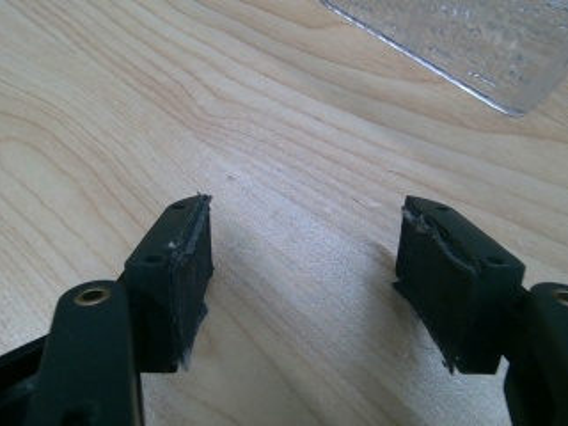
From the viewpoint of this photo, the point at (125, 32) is 6.2 inches away.
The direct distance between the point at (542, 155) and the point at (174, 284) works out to 5.0 inches.
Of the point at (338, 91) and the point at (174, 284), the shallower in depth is the point at (174, 284).
